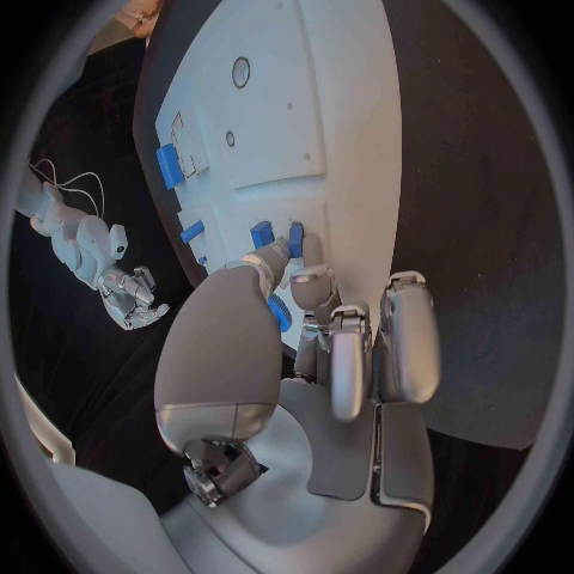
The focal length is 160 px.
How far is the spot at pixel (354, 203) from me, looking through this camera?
approximately 4.1in
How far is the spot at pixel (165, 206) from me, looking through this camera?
approximately 15.5in
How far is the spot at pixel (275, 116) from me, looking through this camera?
approximately 3.7in
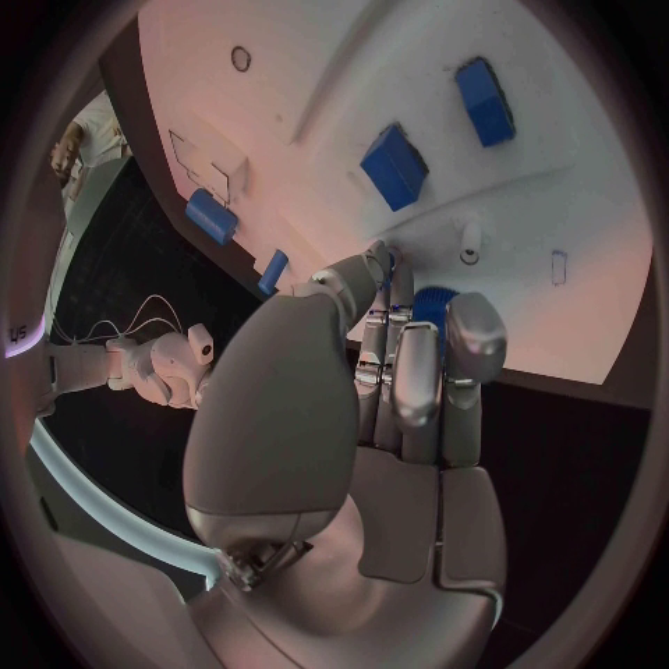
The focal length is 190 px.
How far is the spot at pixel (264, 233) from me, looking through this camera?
approximately 7.9in
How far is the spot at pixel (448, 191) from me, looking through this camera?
approximately 2.5in
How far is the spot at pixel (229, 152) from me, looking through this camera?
approximately 4.0in
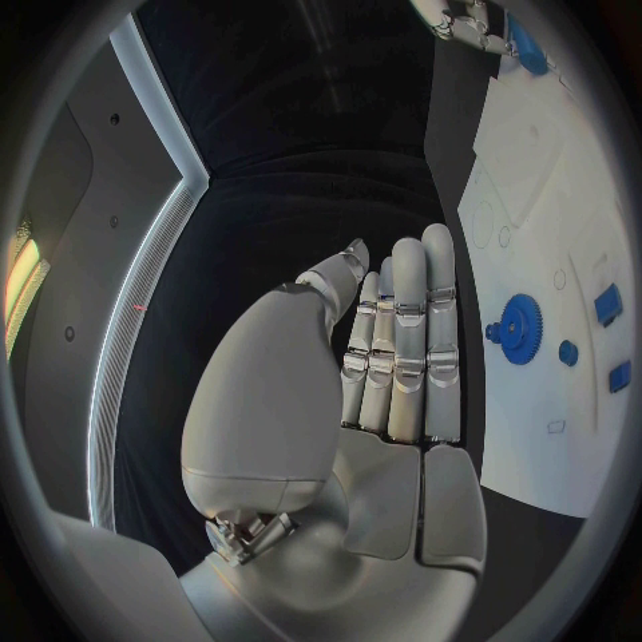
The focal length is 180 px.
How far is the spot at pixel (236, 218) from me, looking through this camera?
approximately 37.7in
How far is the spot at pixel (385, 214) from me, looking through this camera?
approximately 28.0in
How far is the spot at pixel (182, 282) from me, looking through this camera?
approximately 35.4in
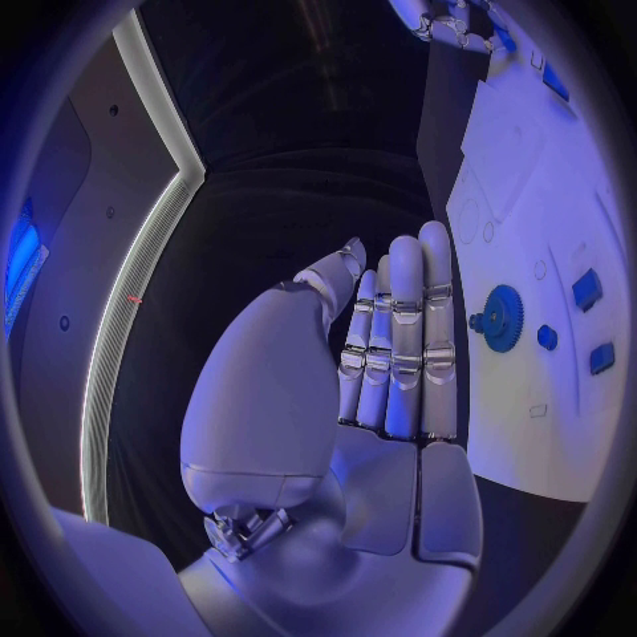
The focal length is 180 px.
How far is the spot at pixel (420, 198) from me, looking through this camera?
approximately 28.3in
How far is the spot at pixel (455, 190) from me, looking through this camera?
approximately 9.8in
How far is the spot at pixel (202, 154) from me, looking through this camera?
approximately 47.5in
